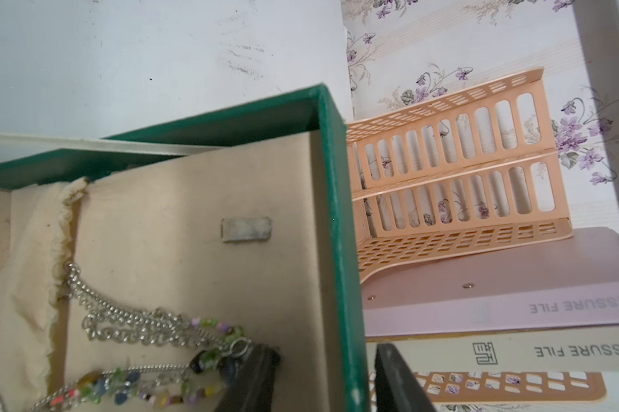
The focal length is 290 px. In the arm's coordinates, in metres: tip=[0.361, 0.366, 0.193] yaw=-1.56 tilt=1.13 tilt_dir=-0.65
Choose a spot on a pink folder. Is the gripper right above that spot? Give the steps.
Pink folder: pixel (531, 294)
Spot straight below the gripper: (321, 359)
Gap right in the image ≈ 0.148 m
Gap up in the image ≈ 0.021 m
Image right, in the arm's axes = (cos(yaw), sin(yaw)) = (cos(-1.56), sin(-1.56)) = (0.011, -1.000)
Image up, in the arm's axes = (-sin(yaw), cos(yaw)) = (1.000, 0.011)
Move = gap right × image right + gap up × image up = 0.148 × (0.011, -1.000) + 0.021 × (1.000, 0.011) = (0.023, -0.148) m
Target = tip + move = (0.361, 0.366) + (0.023, -0.148) = (0.384, 0.218) m
Length of the move = √(0.023² + (-0.148)²) = 0.150 m
Lined up (within 0.02 m)? 0.150 ≥ 0.02, so no
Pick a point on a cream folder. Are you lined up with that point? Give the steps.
Cream folder: pixel (575, 351)
Spot straight below the gripper: (321, 359)
Gap right in the image ≈ 0.153 m
Gap up in the image ≈ -0.008 m (measured in the arm's xy plane; from this camera angle, the point appears above the landing spot)
Image right, in the arm's axes = (cos(yaw), sin(yaw)) = (cos(-1.56), sin(-1.56)) = (0.011, -1.000)
Image up, in the arm's axes = (-sin(yaw), cos(yaw)) = (1.000, 0.011)
Move = gap right × image right + gap up × image up = 0.153 × (0.011, -1.000) + (-0.008) × (1.000, 0.011) = (-0.006, -0.153) m
Target = tip + move = (0.361, 0.366) + (-0.006, -0.153) = (0.355, 0.213) m
Length of the move = √((-0.006)² + (-0.153)²) = 0.153 m
Lined up (within 0.02 m)? 0.153 ≥ 0.02, so no
